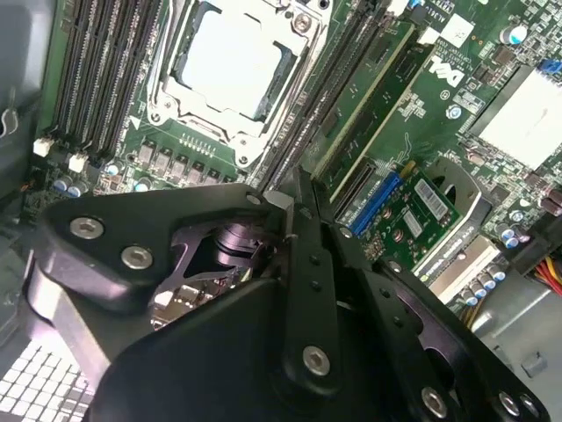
- Looking at this photo, what's the depth of pixel x=521, y=61?
- 18.2 centimetres
- I'm checking: pixel x=380, y=382 further than 4.1 centimetres from the camera? (Y/N)
- Y
- Estimate the camera's range to pixel x=73, y=258.
- 6.7 centimetres
- Where along the depth axis is pixel x=291, y=215, counting from the camera?
- 12.3 centimetres
